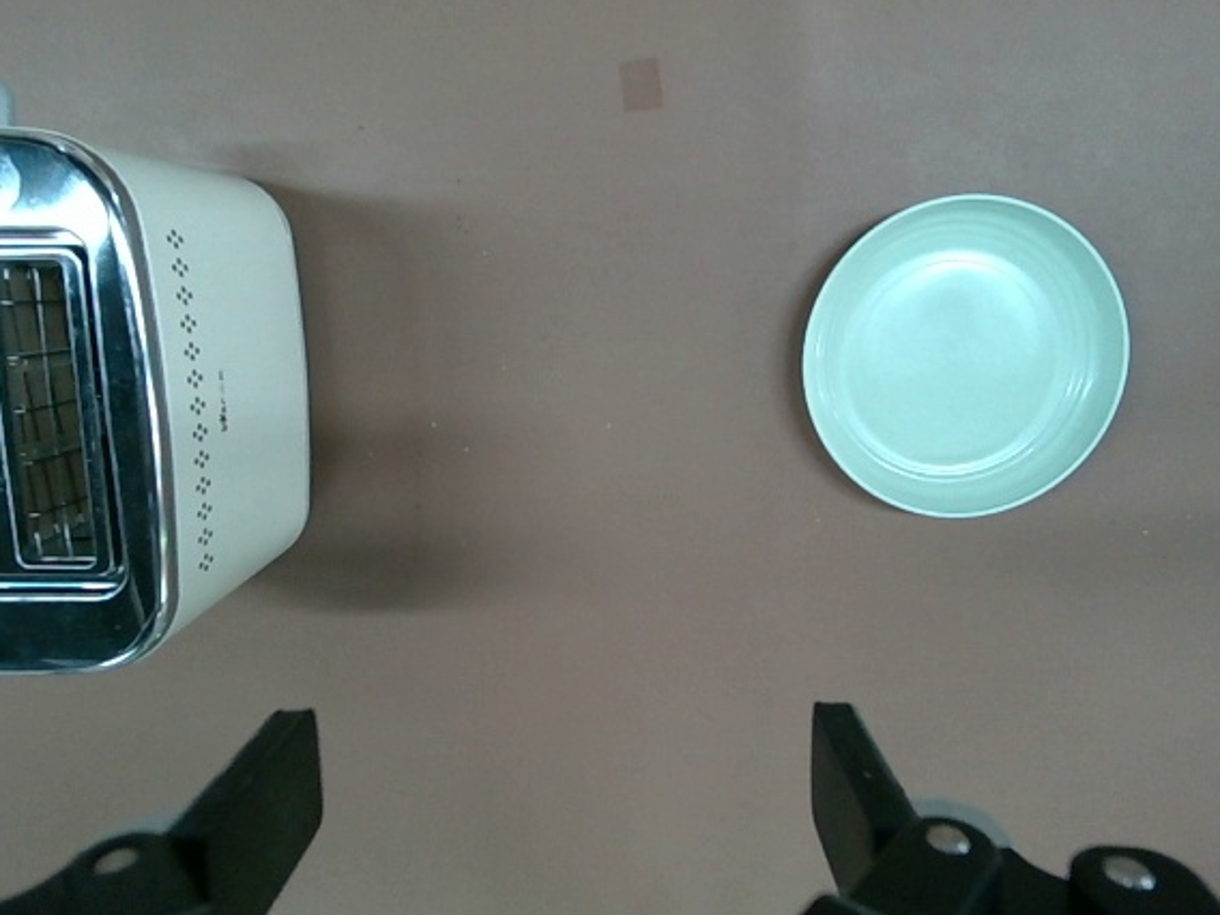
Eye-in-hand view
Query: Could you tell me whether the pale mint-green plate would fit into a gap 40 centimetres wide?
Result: Yes
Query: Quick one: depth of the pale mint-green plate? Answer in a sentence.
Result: The range from the camera to the pale mint-green plate is 52.1 centimetres.
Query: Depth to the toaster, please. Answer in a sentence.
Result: The camera sees the toaster at a depth of 36.8 centimetres.
